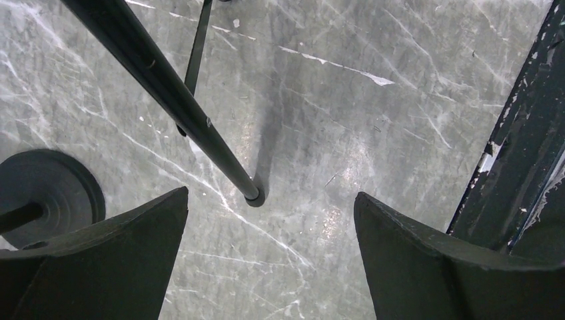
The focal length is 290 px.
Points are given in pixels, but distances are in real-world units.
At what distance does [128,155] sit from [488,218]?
36.2 cm

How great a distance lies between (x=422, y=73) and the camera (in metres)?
0.258

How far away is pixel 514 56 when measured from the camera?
0.251 metres

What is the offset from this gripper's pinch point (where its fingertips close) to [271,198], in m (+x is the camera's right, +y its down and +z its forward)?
(-0.004, 0.019, 0.140)

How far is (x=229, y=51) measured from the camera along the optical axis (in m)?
0.263

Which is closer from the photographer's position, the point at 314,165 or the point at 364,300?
the point at 314,165

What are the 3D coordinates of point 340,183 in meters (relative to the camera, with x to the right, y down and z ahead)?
(0.057, 0.021, 0.282)

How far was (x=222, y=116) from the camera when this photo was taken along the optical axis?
0.275 m

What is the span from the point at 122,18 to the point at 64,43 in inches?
10.16

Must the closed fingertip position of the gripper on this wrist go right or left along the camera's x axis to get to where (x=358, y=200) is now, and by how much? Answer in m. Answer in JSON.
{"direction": "right", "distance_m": 0.044}

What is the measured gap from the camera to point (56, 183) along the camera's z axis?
27.9 cm

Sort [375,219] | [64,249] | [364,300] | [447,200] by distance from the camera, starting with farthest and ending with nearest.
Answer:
[364,300] → [447,200] → [375,219] → [64,249]

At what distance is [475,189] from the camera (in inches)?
10.86

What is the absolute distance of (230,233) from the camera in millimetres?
299

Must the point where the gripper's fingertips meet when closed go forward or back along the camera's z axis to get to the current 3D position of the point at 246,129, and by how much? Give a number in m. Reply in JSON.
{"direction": "forward", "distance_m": 0.127}

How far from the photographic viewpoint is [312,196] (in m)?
0.286

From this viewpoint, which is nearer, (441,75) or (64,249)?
(64,249)

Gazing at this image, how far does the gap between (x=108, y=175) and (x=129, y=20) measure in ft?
0.838

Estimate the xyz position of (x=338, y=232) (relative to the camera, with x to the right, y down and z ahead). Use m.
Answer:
(0.058, 0.072, 0.293)

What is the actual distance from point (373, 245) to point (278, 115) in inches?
6.98

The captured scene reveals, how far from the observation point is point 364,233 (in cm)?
13.0

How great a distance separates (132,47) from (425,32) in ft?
0.823

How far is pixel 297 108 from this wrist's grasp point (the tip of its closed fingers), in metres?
0.140

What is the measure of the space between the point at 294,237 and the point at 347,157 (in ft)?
0.320

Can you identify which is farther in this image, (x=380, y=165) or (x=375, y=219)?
(x=380, y=165)

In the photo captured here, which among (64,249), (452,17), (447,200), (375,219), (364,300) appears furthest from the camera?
(364,300)

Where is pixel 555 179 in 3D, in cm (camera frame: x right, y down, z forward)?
(25.6, 1.7, 26.6)
